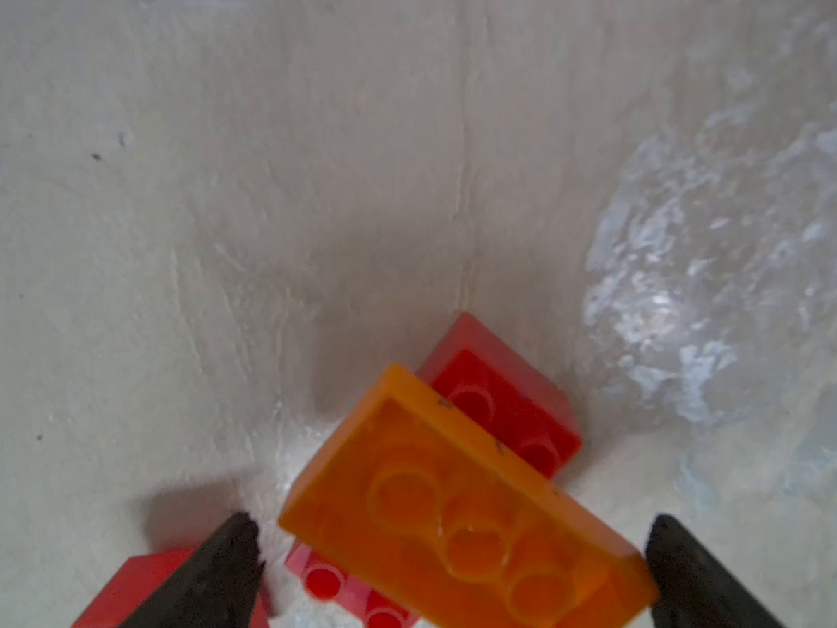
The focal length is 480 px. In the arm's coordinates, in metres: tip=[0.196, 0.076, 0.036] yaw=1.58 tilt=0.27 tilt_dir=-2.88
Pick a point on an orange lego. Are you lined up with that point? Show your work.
Orange lego: at (414, 500)
Spot straight below the gripper: (446, 553)
Gap right in the picture ≈ -0.005 m
Gap up in the picture ≈ 0.019 m
Picture right, in the arm's axes = (cos(yaw), sin(yaw)) = (cos(1.58), sin(1.58)) = (-0.009, 1.000)
Picture up, in the arm's axes = (-sin(yaw), cos(yaw)) = (-1.000, -0.009)
Move = gap right × picture right + gap up × picture up = -0.005 × (-0.009, 1.000) + 0.019 × (-1.000, -0.009) = (-0.019, -0.005) m
Goal = tip + move = (0.196, 0.076) + (-0.019, -0.005) = (0.177, 0.071) m
Distance to move = √((-0.019)² + (-0.005)²) = 0.01965 m
Lined up (within 0.02 m)? 0.01965 < 0.02, so yes
